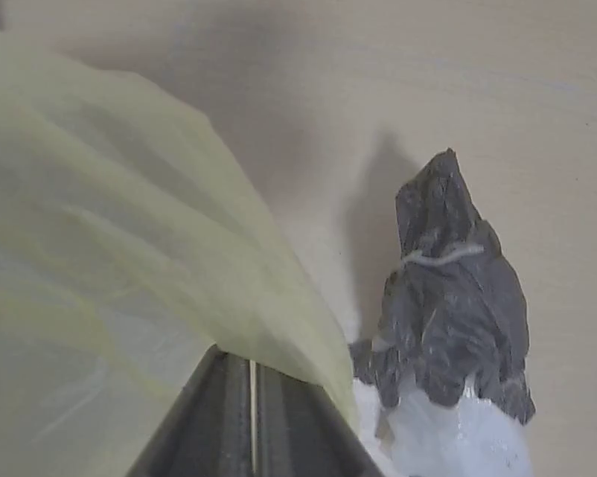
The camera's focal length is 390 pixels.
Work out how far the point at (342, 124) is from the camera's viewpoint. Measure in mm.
It's about 273 millimetres away.
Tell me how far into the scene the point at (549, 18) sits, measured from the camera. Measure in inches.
It's about 10.6 inches away.
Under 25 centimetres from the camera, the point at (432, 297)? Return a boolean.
True
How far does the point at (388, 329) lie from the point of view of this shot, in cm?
I'd say 18.4 centimetres.
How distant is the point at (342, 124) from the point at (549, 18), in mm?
I'd say 214 millimetres.
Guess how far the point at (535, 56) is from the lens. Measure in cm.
Around 26.9 centimetres.
